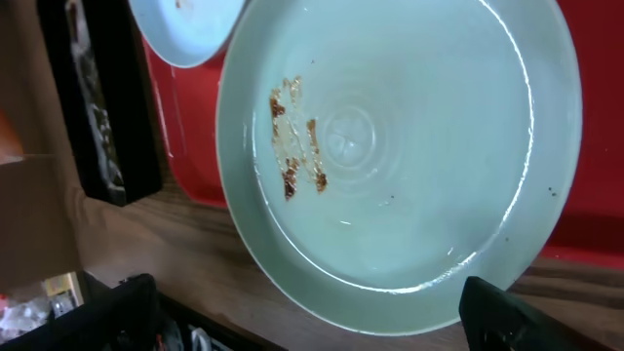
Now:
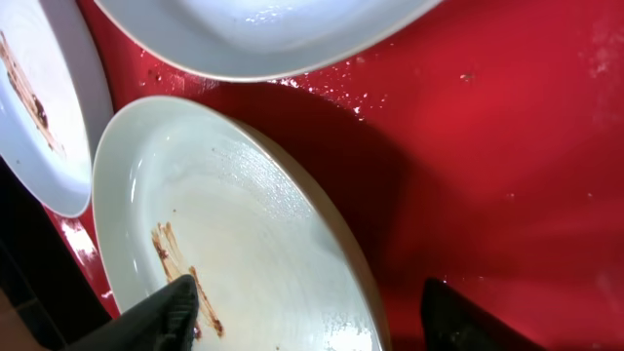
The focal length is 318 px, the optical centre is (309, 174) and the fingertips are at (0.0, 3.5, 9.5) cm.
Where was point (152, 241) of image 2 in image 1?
[269, 99]
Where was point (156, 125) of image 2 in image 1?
out of view
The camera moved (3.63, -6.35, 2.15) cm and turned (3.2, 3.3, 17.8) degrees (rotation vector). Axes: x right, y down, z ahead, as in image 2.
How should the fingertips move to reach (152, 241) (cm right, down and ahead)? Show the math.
Match in image 1: (269, 99)
Lens distortion: small
Without the rotation = (269, 99) rotated by (-3.2, -3.3, -17.8) degrees = (233, 135)
Shift in y = 135 - 241 = -106 px
Pixels from centre = 135 - 174 = -39 px
Depth = (focal length · move down - pixels from centre · move ahead) / shift = (318 · (-6.35) - (-39) · 2.15) / (-106) = (-2019.3 - (-83.85)) / (-106) = -1935.45 / (-106) = 18.3 cm
Right of the camera = (x - centre x) · depth / focal length = (152 - 309) · 18.3 / 318 = -9.0 cm
Down from the camera = (y - centre y) · depth / focal length = (241 - 174) · 18.3 / 318 = 3.9 cm
Offset = (right, down, depth) - fingertips = (-9.0, 3.9, 18.3) - (0.0, 3.5, 9.5) = (-9.0, 0.4, 8.8) cm
Is that point where the fingertips would close? no
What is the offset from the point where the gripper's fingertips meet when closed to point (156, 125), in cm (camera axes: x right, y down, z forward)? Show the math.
Match in image 1: out of view, so can't triangulate
Estimated depth ≈ 14.1 cm
Right of the camera = (x - centre x) · depth / focal length = (156 - 309) · 14.1 / 318 = -6.8 cm
Down from the camera = (y - centre y) · depth / focal length = (125 - 174) · 14.1 / 318 = -2.2 cm
Offset = (right, down, depth) - fingertips = (-6.8, -2.2, 14.1) - (0.0, 3.5, 9.5) = (-6.8, -5.7, 4.6) cm
Is that point where the fingertips would close? no
